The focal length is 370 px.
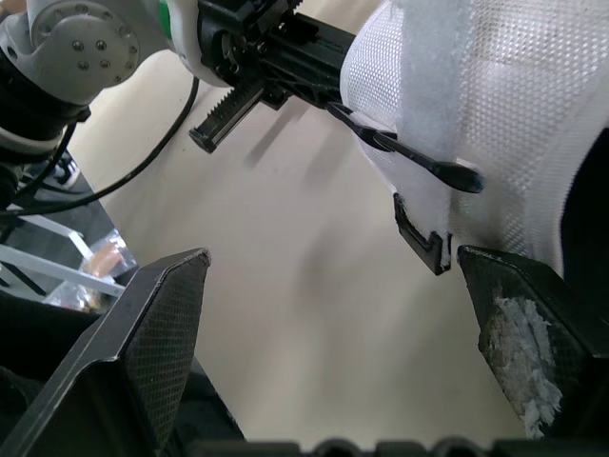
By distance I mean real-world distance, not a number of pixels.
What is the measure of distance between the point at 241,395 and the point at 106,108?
357 millimetres

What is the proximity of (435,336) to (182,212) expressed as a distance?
18.0cm

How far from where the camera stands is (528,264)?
3.01 inches

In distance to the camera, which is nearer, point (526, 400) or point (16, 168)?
point (526, 400)

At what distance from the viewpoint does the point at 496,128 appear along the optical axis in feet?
0.252

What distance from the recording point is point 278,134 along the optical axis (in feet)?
0.742

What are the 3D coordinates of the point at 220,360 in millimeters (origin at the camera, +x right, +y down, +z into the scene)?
(-41, 63, 178)

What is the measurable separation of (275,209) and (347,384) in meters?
0.097

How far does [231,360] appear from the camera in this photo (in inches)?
6.85

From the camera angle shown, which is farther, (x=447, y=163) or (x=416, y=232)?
(x=416, y=232)

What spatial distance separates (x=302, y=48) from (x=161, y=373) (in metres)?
0.145

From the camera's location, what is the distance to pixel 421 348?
13.1cm

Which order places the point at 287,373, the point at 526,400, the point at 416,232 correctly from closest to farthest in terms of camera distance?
1. the point at 526,400
2. the point at 416,232
3. the point at 287,373

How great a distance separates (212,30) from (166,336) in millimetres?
144

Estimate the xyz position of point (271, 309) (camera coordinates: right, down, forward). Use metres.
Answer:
(-0.016, 0.037, 0.174)

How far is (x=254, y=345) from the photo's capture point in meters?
0.170

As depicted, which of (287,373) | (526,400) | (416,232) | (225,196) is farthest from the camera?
(225,196)

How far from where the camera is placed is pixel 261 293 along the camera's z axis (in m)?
0.181

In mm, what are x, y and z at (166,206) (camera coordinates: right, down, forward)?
(-99, -17, 261)

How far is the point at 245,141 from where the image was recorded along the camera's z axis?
0.242 meters

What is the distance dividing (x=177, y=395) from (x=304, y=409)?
8.3 centimetres

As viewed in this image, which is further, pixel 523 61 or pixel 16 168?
pixel 16 168

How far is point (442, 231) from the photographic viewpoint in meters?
0.104
